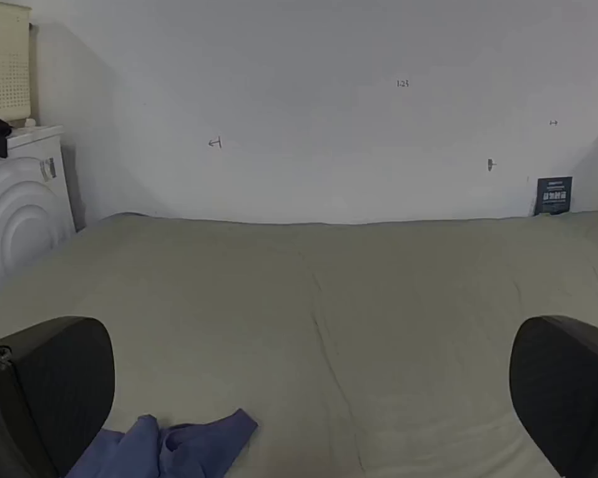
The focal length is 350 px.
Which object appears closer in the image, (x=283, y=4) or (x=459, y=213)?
(x=283, y=4)

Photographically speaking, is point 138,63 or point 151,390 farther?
point 138,63

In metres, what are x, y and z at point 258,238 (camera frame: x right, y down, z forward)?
(-0.123, 0.001, 1.074)

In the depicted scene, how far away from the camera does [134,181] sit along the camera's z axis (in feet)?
4.22

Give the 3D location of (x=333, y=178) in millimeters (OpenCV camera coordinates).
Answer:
(117, -205, 1206)

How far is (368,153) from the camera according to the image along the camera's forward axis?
1158 millimetres

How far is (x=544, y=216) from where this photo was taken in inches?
42.62

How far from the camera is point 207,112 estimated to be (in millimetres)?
1147

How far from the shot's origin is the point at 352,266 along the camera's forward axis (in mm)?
909

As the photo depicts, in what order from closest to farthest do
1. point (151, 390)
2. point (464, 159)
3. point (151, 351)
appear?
point (151, 390) < point (151, 351) < point (464, 159)

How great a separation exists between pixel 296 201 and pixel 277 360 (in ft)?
2.38

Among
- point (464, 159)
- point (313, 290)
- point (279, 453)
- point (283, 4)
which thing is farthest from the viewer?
point (464, 159)

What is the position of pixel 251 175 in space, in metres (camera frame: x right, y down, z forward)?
(-0.166, -0.219, 1.227)

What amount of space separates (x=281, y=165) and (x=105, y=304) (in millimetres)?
729

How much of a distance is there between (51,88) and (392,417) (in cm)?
159.5

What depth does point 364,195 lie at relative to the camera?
4.006ft

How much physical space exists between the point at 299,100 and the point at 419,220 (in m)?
0.57

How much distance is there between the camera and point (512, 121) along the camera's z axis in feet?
3.49

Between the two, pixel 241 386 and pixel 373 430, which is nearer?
pixel 373 430

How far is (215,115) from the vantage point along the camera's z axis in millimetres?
1148

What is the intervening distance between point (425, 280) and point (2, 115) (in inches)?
58.93

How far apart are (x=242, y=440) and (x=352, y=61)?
1.06m

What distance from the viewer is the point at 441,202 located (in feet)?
3.97
